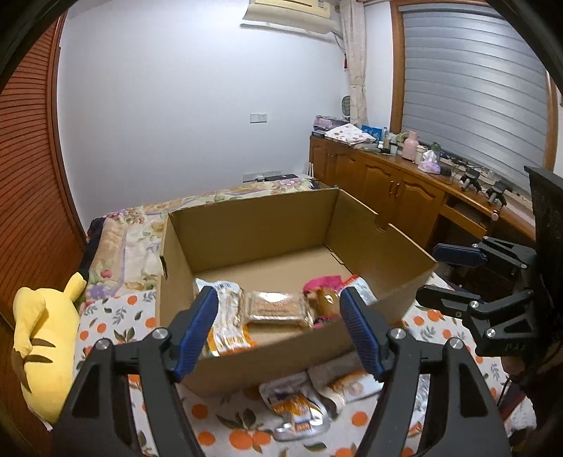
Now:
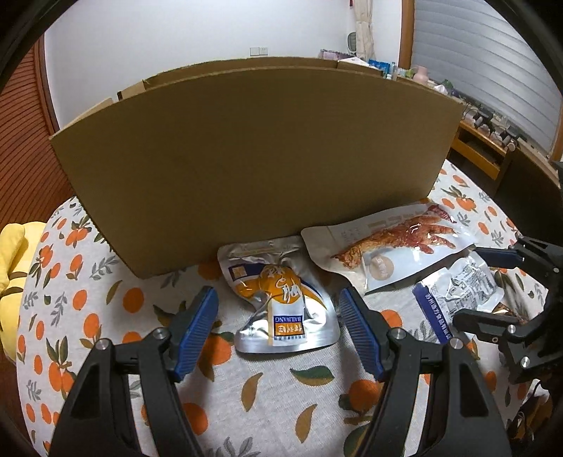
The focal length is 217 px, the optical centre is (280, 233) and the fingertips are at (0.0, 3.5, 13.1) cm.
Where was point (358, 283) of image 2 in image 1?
[340, 402]
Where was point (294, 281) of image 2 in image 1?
[304, 402]
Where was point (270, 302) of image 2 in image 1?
[292, 415]
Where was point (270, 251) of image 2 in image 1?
[289, 383]
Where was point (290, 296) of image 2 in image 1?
[302, 411]
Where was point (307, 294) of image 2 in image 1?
[311, 407]
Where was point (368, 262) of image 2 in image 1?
[348, 387]
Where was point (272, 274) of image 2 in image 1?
[292, 401]
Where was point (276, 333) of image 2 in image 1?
[296, 430]
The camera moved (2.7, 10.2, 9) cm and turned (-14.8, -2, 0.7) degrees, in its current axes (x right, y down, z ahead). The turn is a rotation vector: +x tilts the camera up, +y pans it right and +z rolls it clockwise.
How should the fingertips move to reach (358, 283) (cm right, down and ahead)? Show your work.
In image 1: (340, 402)
Lens distortion: too large to triangulate
Depth ≈ 12.3 cm
Right of the camera ≈ 4.8 cm
Down from the camera ≈ 3.0 cm
From the fingertips = (right, down, depth) − fingertips = (4.8, 3.0, 12.3) − (0.0, 3.5, 13.1) = (4.8, -0.5, -0.8) cm
Between the fingers? maybe
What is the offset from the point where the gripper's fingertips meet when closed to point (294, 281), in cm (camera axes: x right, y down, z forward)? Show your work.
In image 1: (304, 402)
Lens distortion: too large to triangulate
Depth ≈ 13.2 cm
Right of the camera = (x − centre x) × depth ÷ focal length = (294 − 280) × 13.2 ÷ 217 = 0.9 cm
Down from the camera = (y − centre y) × depth ÷ focal length = (281 − 233) × 13.2 ÷ 217 = 2.9 cm
From the fingertips = (right, down, depth) − fingertips = (0.9, 2.9, 13.2) − (0.0, 3.5, 13.1) = (0.9, -0.6, 0.1) cm
Between the fingers? yes
